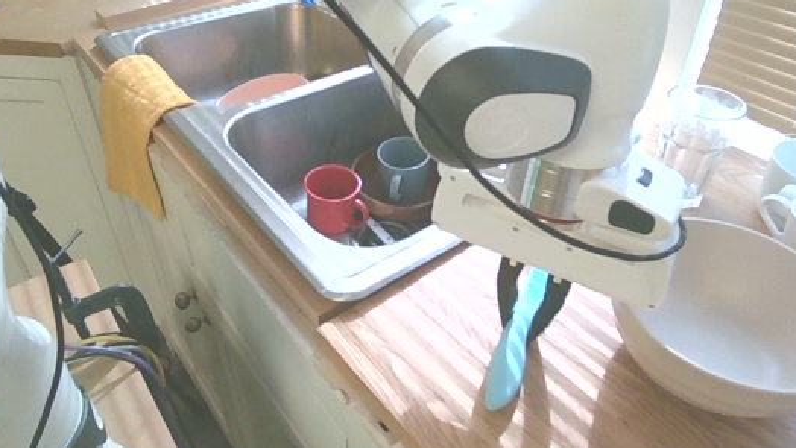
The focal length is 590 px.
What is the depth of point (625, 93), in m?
0.373
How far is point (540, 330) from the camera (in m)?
0.543
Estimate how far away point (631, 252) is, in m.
0.446
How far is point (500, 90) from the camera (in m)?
0.333
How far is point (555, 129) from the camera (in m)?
0.359
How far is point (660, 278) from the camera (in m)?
0.435
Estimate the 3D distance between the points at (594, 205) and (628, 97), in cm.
8.2
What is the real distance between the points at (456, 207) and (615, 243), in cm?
13.0
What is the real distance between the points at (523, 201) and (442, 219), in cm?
10.1
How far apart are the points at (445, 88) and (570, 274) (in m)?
0.227
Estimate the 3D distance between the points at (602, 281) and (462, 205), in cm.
12.5
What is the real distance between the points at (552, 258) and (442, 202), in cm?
10.1
